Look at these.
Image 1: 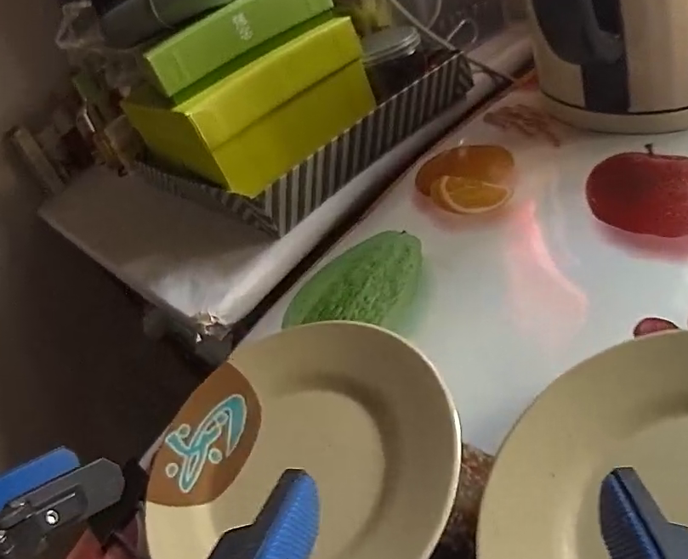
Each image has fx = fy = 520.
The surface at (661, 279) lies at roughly 20.7cm from the camera.
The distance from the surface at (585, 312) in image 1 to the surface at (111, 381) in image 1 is 100.0cm.
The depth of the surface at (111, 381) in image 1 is 99.6cm.
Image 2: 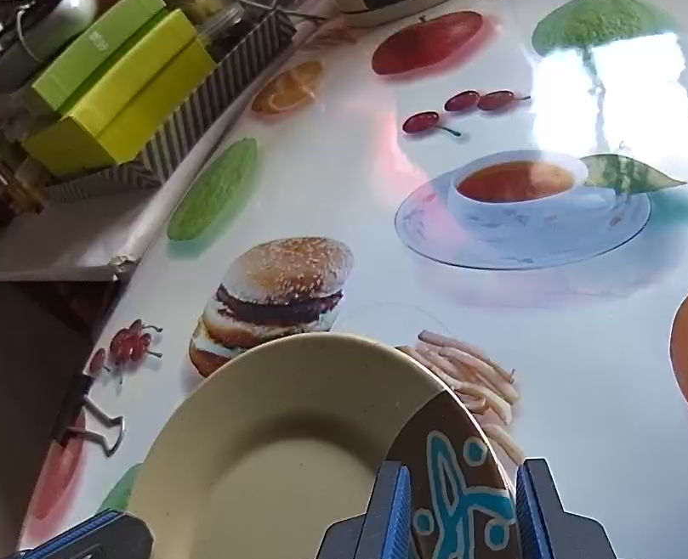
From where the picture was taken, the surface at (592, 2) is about 27.6cm away.
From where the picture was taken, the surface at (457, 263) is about 20.0cm away.
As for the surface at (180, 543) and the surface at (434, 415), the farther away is the surface at (180, 543).
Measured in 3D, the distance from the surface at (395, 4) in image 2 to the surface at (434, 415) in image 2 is 36.1cm.
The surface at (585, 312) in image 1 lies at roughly 21.2cm from the camera.
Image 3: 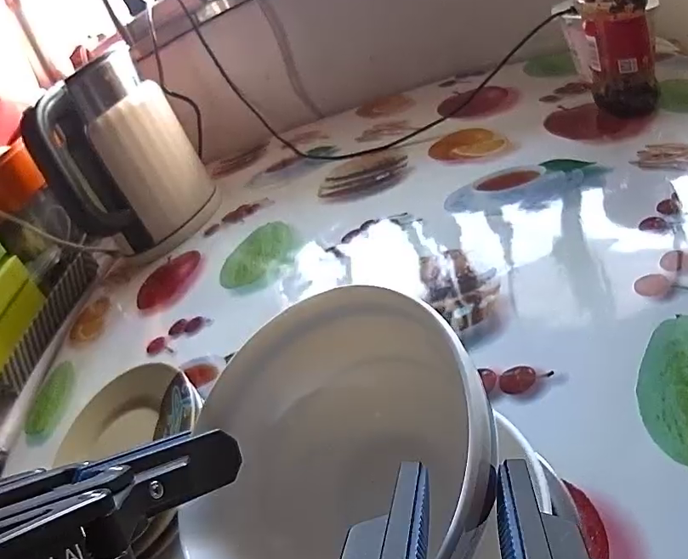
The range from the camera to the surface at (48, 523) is 8.6cm.
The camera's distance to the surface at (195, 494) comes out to 14.5cm.
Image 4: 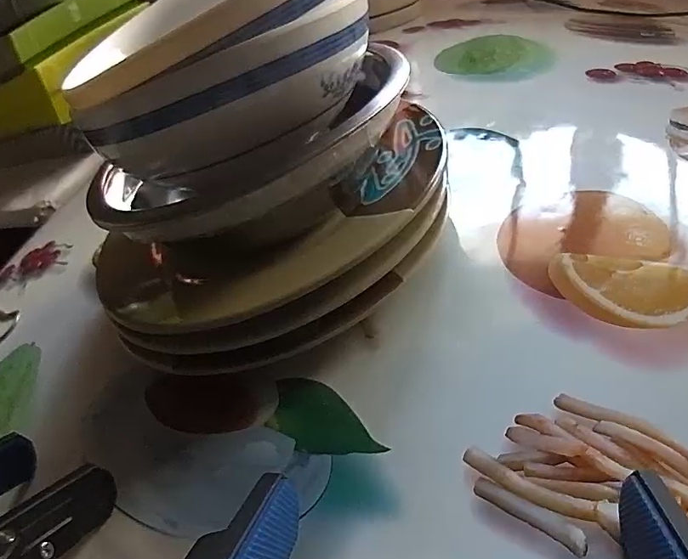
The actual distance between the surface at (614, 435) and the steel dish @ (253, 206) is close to 11.7cm.
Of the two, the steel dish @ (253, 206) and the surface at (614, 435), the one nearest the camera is the surface at (614, 435).
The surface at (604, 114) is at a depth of 24.2cm.
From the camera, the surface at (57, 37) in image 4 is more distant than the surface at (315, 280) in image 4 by 29.3cm.
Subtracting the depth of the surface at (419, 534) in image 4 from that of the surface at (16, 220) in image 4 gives 30.6cm.
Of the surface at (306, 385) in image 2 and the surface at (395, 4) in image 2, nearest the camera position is the surface at (306, 385) in image 2.
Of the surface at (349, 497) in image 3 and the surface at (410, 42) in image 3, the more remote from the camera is the surface at (410, 42) in image 3.
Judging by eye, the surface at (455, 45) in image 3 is 61.9cm from the camera.
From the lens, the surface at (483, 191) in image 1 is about 30.2cm away.
